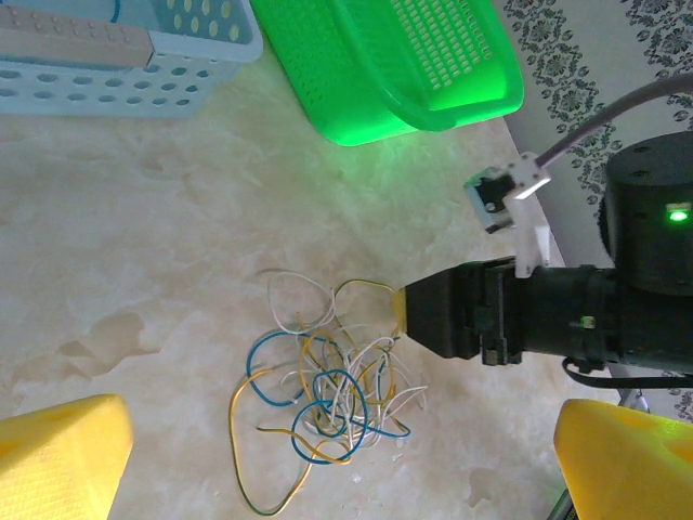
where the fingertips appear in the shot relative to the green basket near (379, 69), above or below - Below
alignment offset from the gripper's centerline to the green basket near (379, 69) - 0.023 metres right, then 0.064 metres up
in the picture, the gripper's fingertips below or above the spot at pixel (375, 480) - Above
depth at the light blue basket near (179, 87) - 0.239 metres
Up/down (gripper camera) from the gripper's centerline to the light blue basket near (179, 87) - Up
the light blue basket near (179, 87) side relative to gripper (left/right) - Left
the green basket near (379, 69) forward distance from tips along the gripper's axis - 0.227 metres
